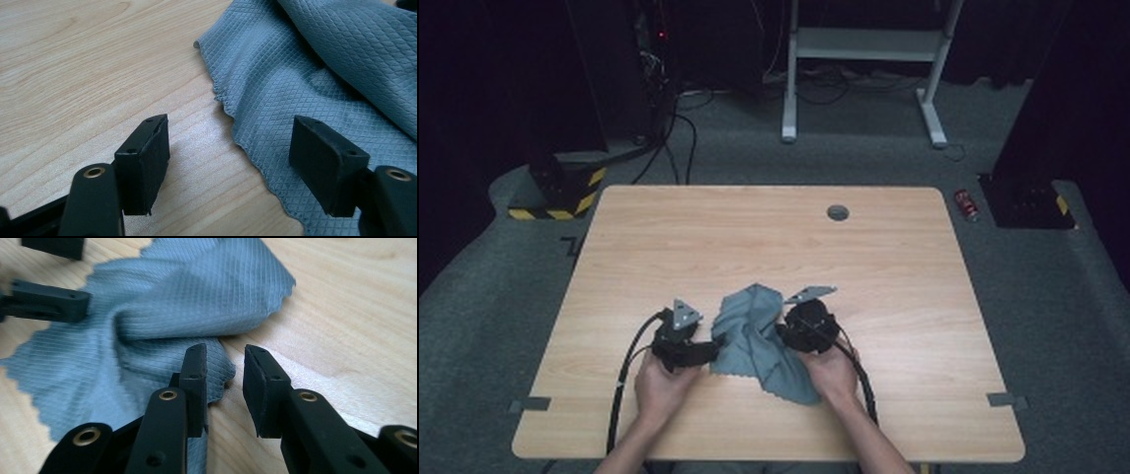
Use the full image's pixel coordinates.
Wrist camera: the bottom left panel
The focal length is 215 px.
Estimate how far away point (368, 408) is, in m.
0.111
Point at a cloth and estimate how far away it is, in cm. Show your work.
Location: (161, 322)
Edges: (38, 415), (272, 253)
Apparent size = √((272 - 38)² + (415 - 253)²) = 285 px
Physical size ≈ 17.7 cm
Distance from the camera = focal length × physical size / apparent size = 215 × 17.7 / 285 = 13.4 cm
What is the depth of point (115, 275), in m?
0.155
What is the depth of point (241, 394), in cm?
11.7
